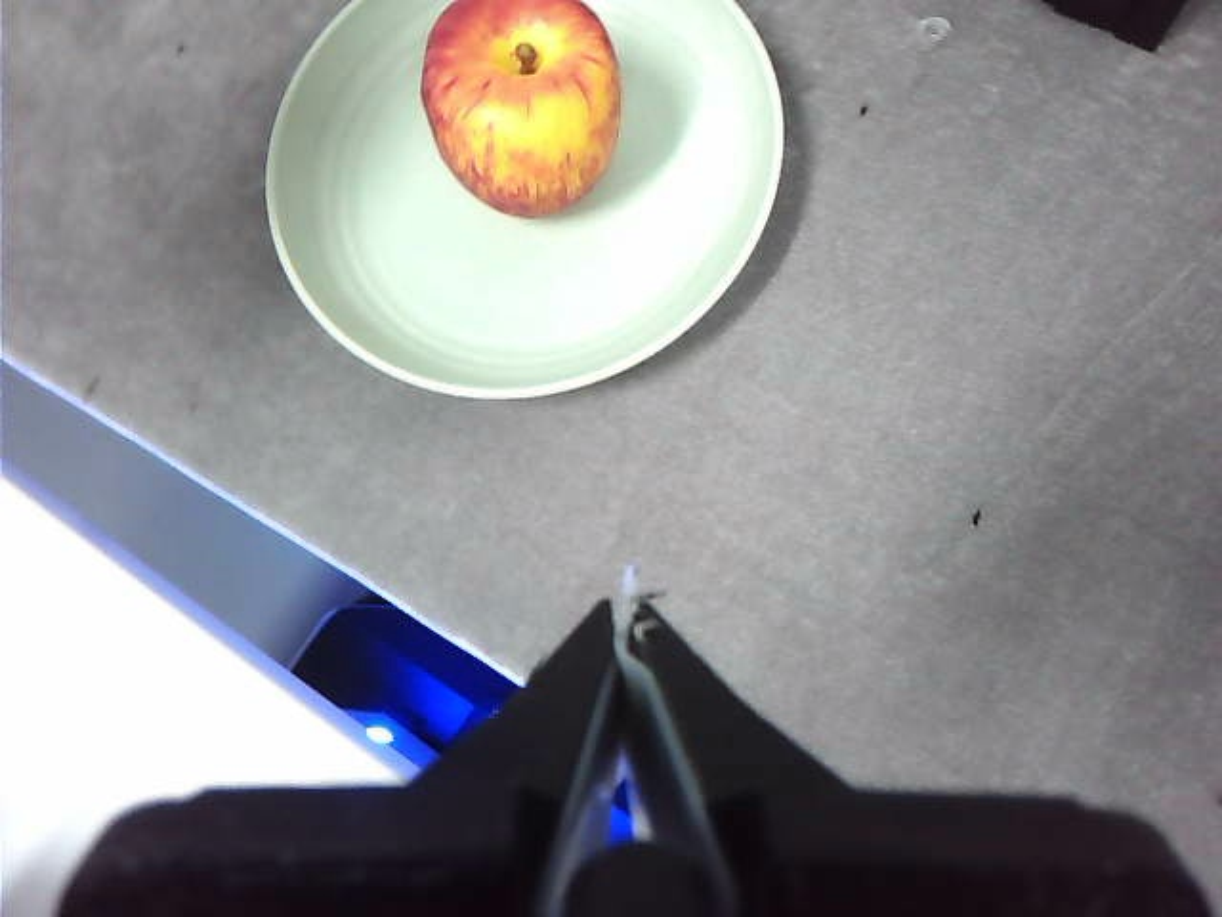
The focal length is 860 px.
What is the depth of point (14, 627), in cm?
33.7
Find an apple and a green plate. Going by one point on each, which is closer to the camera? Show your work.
Apple: at (520, 81), depth ≈ 28.1 cm
Green plate: at (472, 300), depth ≈ 33.9 cm
Compare the depths: 28.1 < 33.9
Answer: apple
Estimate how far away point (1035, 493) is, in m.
0.301
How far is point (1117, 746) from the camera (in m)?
0.281
